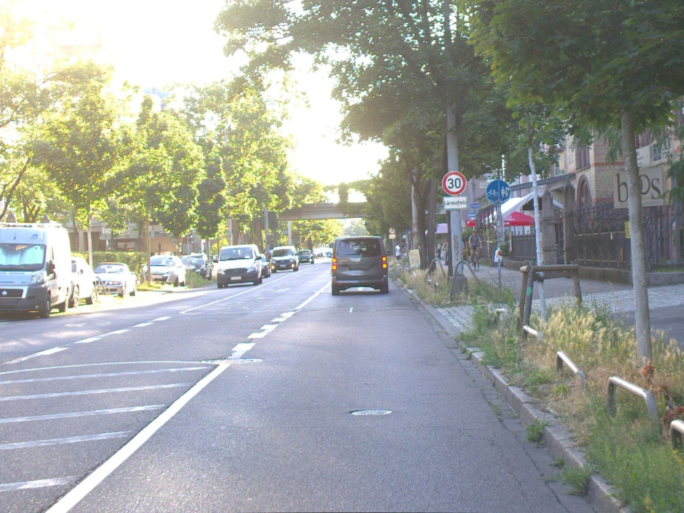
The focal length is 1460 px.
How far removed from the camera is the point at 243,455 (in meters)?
10.6

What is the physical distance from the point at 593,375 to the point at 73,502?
5.94m

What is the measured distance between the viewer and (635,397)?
9800 mm

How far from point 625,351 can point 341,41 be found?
22.7 meters

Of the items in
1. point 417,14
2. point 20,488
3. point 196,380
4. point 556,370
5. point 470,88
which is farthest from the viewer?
point 417,14

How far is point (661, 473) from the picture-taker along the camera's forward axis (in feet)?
25.4

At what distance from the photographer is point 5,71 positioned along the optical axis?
6591cm

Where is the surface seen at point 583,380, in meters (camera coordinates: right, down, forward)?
(2.18, 1.11, 13.23)

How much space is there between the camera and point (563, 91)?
12509 mm

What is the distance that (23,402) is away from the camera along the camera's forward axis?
571 inches

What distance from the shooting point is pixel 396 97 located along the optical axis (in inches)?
1389

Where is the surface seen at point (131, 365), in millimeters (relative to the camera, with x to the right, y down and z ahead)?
(-2683, 1387, 18725)

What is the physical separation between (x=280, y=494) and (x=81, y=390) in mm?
7169

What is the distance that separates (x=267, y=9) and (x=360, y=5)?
2.58 m

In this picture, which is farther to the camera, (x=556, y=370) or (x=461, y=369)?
(x=461, y=369)

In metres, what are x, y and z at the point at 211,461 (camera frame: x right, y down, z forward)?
(-0.92, 1.43, 10.27)

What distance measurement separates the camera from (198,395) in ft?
49.0

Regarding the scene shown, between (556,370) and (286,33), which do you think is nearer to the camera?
(556,370)

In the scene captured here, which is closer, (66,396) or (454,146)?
(66,396)

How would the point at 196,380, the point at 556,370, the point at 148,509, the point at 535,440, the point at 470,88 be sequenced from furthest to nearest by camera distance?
the point at 470,88
the point at 196,380
the point at 556,370
the point at 535,440
the point at 148,509

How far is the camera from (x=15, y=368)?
18771 millimetres

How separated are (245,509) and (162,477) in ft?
4.48

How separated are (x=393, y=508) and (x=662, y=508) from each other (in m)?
1.89
